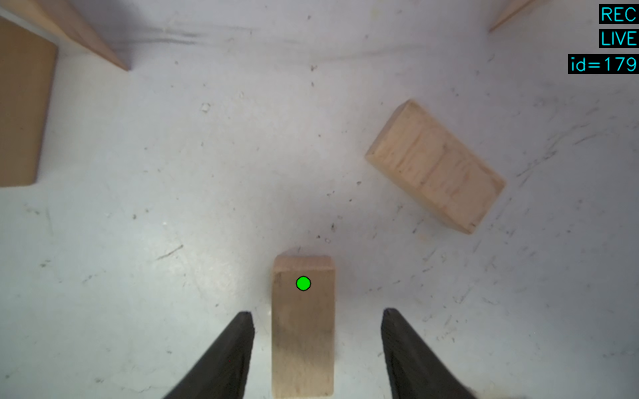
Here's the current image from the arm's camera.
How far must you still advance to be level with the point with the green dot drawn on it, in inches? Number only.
0.3
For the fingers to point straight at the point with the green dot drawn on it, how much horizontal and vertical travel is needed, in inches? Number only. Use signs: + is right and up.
-0.2, 0.5
